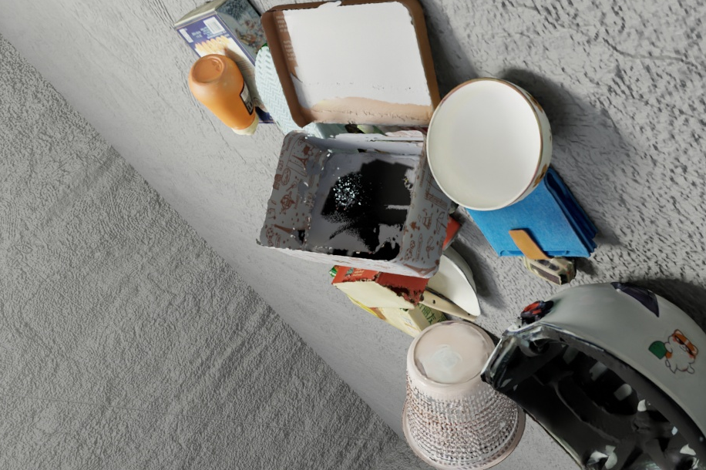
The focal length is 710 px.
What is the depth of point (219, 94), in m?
0.91
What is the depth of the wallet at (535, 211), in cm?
73.4
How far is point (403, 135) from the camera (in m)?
0.82
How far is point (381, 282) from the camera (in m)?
1.03
